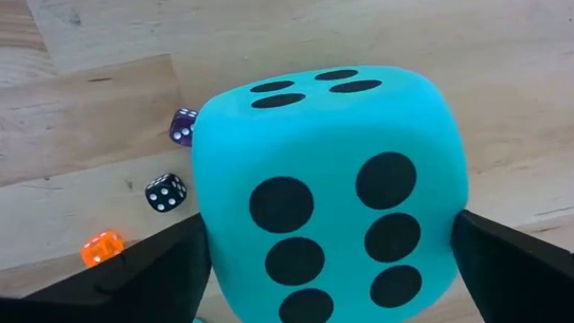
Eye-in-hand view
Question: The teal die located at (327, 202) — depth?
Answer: About 0.090 m.

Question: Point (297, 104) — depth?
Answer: About 0.095 m.

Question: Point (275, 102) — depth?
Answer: About 0.101 m.

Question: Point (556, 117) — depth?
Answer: About 0.166 m.

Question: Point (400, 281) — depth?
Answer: About 0.103 m.

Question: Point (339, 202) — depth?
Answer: About 0.090 m.

